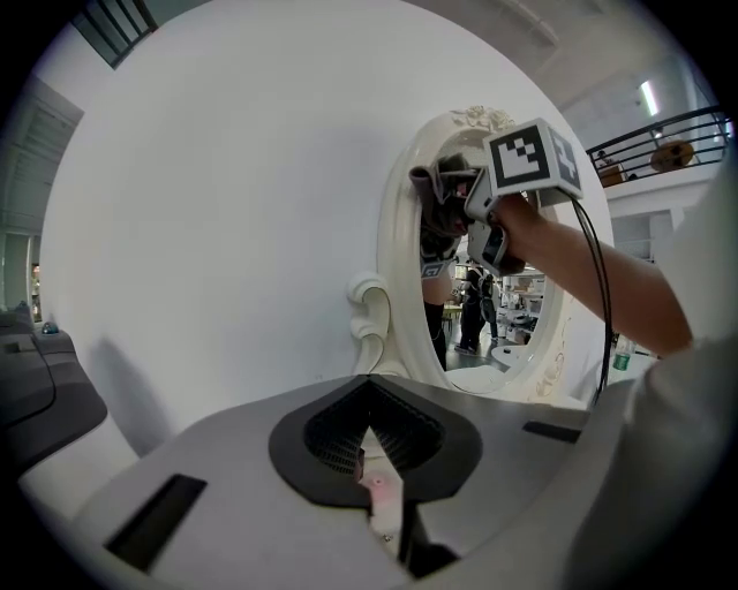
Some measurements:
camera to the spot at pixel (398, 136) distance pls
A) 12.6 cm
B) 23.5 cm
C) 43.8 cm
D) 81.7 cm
B
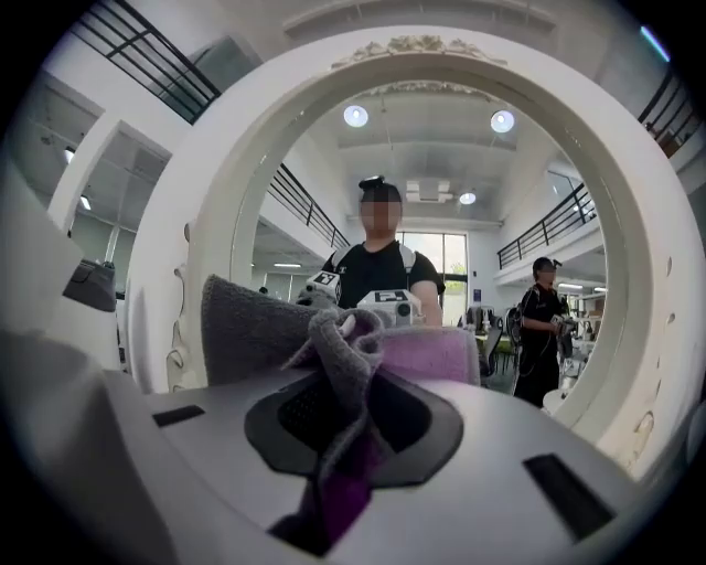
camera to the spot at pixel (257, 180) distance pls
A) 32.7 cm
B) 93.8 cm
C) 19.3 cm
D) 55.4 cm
C
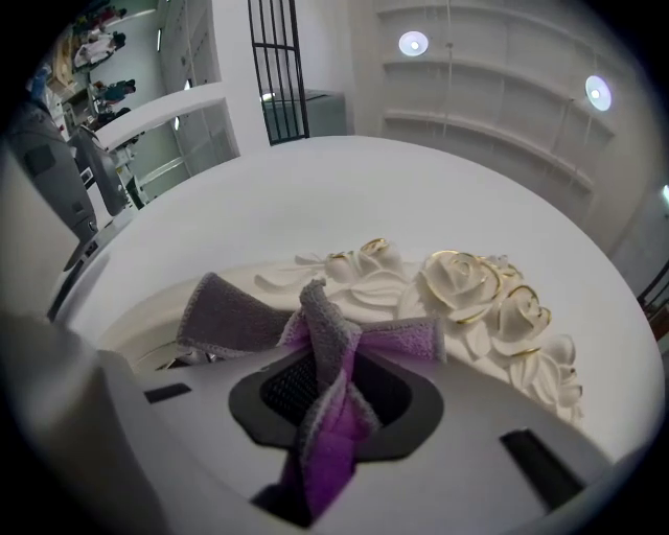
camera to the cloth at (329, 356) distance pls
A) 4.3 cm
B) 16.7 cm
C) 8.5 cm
C
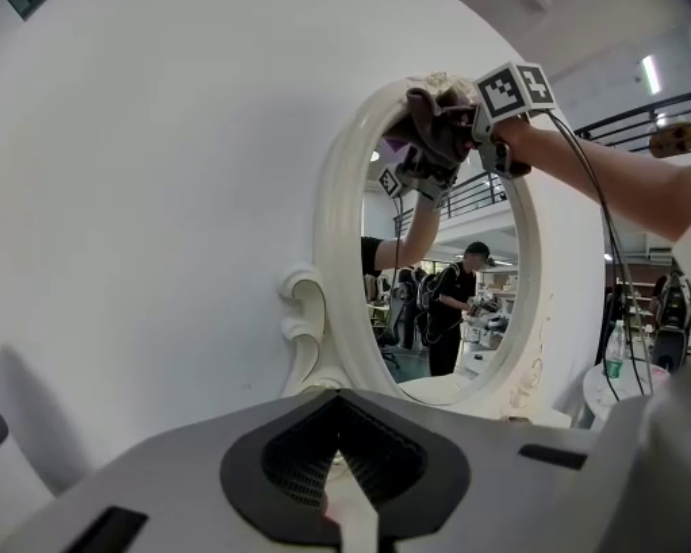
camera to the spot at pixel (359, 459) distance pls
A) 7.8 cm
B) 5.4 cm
A
